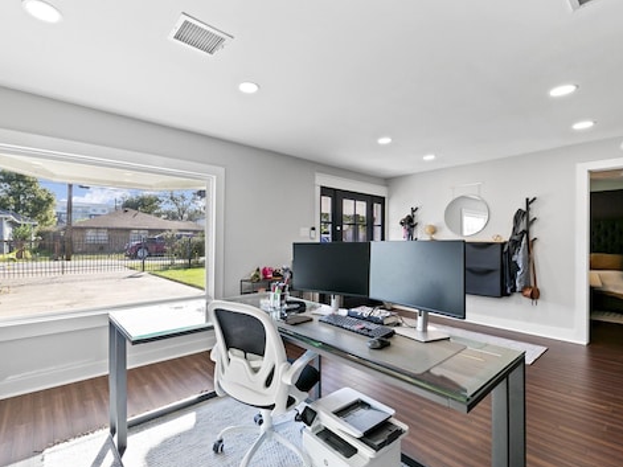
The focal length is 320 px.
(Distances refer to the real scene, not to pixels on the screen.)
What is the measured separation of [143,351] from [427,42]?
3.46 m

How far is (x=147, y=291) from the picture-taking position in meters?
3.23

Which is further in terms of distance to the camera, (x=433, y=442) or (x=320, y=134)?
(x=320, y=134)

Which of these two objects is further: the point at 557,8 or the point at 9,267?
the point at 9,267

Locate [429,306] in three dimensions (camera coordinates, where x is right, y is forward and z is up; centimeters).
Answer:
(58, 166, -37)

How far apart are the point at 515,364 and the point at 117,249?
128 inches

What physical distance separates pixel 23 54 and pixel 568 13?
10.3 feet

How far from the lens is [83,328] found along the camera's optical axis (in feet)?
8.77

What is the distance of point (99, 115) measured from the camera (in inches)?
109

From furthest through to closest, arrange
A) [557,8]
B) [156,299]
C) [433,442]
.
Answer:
[156,299] → [433,442] → [557,8]

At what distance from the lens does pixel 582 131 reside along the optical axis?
3.72m

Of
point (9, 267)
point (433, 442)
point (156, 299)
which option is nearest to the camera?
point (433, 442)

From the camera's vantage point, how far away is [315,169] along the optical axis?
4.86 metres

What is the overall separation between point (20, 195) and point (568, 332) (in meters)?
6.11

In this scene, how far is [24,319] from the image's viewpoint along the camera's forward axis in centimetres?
242

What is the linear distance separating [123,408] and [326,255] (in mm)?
1518

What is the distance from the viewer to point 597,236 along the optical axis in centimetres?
694

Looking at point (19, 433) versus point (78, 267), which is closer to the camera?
point (19, 433)

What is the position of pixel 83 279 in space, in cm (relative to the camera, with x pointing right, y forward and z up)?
(-216, 282, -44)

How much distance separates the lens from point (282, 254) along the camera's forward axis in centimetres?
435

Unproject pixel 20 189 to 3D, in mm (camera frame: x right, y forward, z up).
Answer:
(-2454, 2477, 367)

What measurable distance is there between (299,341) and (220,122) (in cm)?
239

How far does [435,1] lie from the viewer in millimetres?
1619
